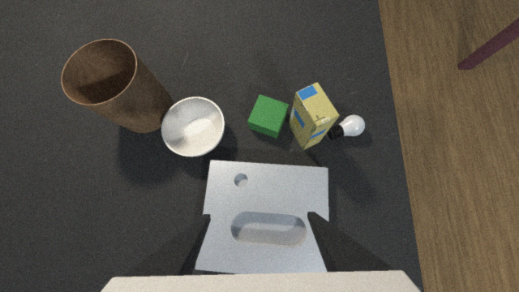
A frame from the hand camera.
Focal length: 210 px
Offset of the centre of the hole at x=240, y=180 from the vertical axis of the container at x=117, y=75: 0.192 m
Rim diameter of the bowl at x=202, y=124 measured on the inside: 0.081 m
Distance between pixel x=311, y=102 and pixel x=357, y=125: 0.097 m
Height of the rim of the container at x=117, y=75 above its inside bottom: 0.091 m
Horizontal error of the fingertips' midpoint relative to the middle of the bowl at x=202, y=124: 0.146 m
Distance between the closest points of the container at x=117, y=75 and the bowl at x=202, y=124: 0.014 m
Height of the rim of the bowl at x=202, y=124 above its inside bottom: 0.029 m
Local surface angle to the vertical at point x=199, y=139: 90 degrees
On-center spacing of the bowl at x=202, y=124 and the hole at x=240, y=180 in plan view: 0.097 m
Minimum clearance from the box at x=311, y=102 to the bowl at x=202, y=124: 0.089 m
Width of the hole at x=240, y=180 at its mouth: 0.018 m
